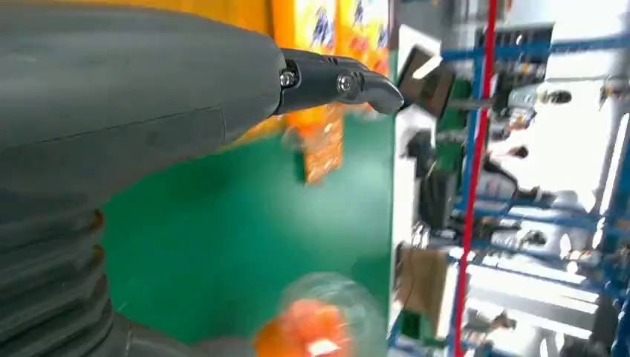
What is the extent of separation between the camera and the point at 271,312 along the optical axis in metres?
0.471

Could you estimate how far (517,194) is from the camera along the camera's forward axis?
2.466 meters

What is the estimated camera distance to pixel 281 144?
453 mm

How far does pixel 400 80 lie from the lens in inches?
33.40
